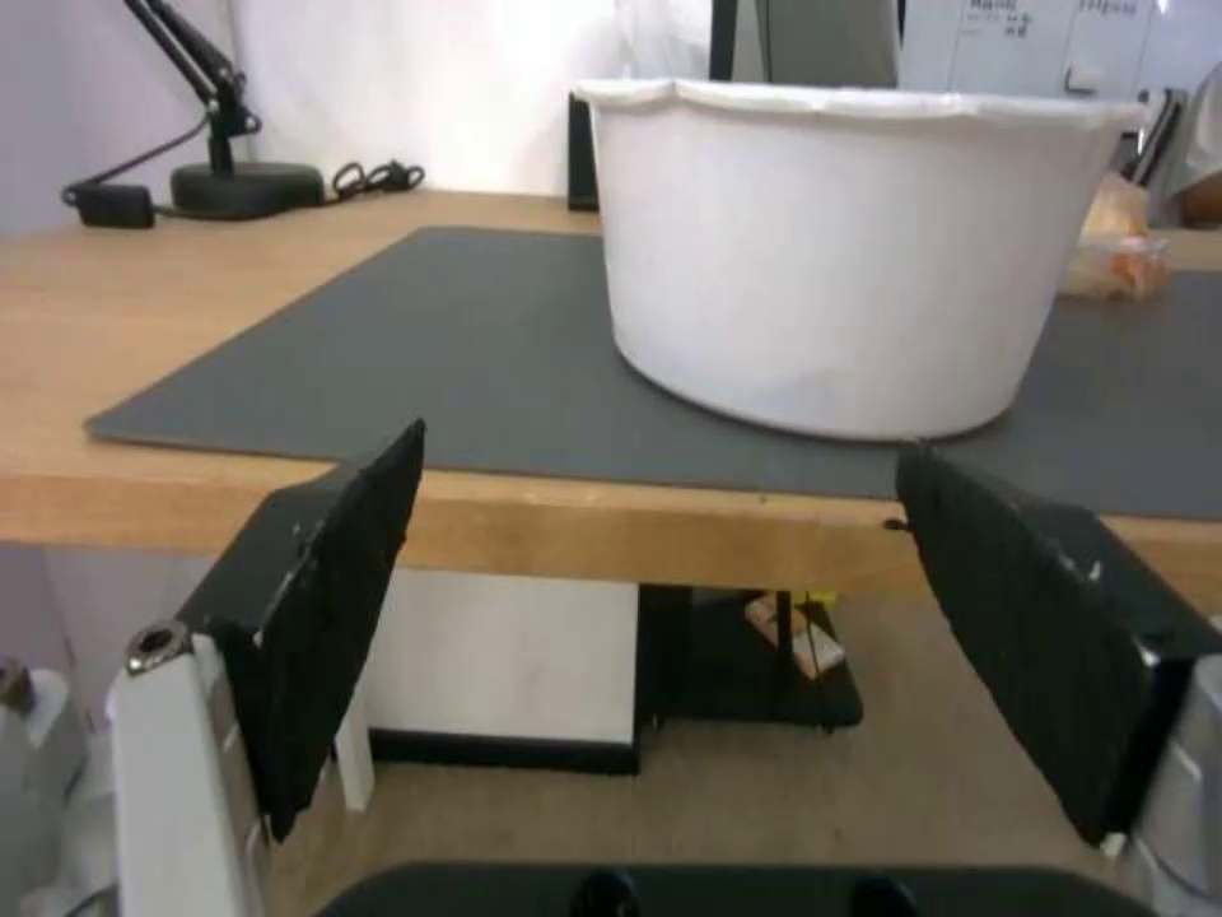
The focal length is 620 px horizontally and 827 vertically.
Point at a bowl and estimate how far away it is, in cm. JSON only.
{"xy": [840, 256], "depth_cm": 20.6}
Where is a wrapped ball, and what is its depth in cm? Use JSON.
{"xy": [1116, 242], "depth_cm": 41.8}
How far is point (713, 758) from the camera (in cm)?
114.7
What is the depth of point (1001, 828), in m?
1.050
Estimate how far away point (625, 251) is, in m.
0.256
